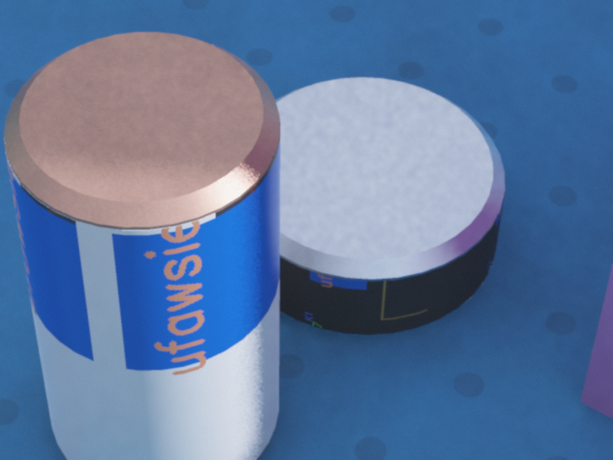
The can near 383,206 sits 50 cm from the camera.
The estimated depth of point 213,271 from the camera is 40 cm.
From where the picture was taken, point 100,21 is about 60 cm away.
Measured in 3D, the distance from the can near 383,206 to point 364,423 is 6 cm.
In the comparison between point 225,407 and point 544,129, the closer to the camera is point 225,407.
